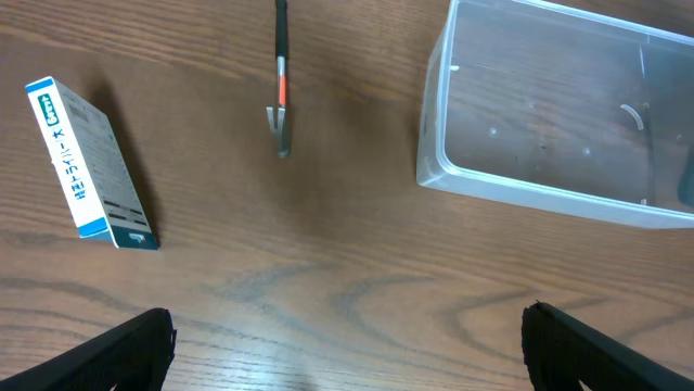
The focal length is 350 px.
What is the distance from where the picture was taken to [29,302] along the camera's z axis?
30.3 centimetres

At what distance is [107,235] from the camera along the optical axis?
26.0cm

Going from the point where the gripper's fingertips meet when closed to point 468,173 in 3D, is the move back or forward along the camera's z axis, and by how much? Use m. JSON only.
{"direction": "forward", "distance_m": 0.191}

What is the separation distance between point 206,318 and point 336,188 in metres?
0.17

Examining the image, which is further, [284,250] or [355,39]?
[355,39]

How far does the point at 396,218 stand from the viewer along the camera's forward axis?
14.41 inches

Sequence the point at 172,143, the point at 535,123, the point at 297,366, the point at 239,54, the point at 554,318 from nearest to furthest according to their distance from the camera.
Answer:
the point at 554,318 < the point at 297,366 < the point at 172,143 < the point at 239,54 < the point at 535,123

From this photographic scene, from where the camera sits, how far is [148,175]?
1.116 feet

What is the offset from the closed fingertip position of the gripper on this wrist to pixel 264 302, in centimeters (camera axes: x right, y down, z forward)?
(-7.9, 6.6, 23.6)

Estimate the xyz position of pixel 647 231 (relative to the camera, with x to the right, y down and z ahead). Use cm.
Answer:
(34.6, 4.1, 40.4)

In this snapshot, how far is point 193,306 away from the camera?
0.32 metres

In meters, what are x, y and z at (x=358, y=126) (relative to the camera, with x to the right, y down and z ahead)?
(0.010, -0.075, 0.381)

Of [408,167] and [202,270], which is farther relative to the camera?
[408,167]

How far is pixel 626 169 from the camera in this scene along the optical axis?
41.8 centimetres

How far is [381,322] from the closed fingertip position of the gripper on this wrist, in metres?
0.26

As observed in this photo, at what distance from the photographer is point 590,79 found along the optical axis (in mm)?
437

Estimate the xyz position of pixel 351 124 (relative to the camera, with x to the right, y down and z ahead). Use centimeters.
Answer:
(0.3, -7.7, 38.0)

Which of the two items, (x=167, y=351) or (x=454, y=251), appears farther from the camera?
(x=454, y=251)

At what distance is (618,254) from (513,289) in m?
0.14

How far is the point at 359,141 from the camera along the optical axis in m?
0.38

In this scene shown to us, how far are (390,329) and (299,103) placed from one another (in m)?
0.25

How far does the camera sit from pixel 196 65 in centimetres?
37.0

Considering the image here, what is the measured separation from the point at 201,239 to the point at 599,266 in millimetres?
423

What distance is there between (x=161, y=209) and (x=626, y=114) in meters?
0.55

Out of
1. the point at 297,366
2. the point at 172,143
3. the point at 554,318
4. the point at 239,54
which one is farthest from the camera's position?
the point at 239,54

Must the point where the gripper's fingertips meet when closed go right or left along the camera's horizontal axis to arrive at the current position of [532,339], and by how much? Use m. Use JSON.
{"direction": "right", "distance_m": 0.047}

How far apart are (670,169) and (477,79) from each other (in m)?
0.26
